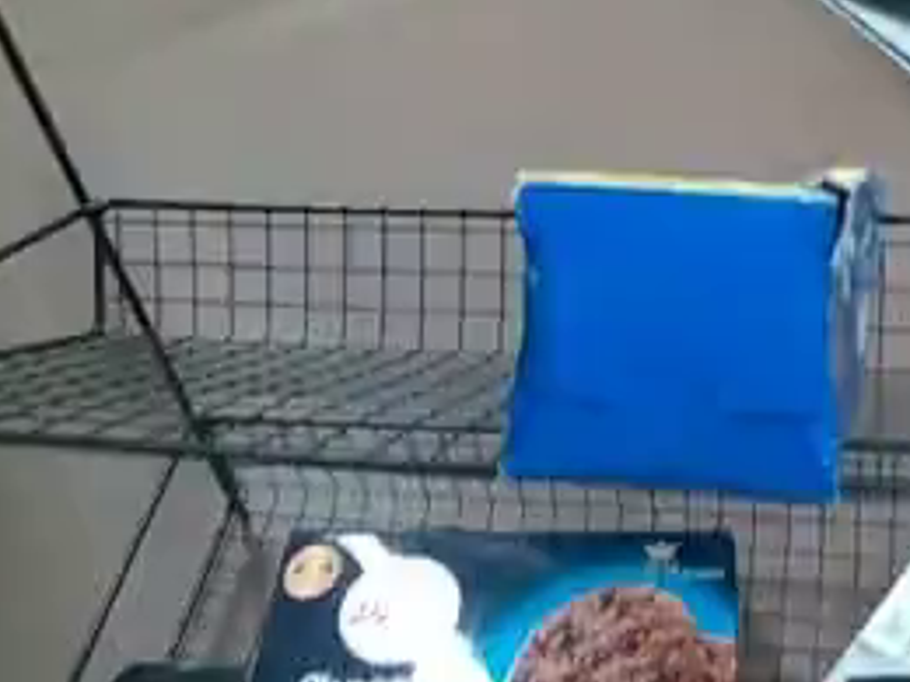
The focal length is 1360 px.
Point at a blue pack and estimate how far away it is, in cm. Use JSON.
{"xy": [691, 351], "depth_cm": 22.9}
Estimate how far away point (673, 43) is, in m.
0.762
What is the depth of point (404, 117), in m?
0.738
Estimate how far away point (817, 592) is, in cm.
49.3
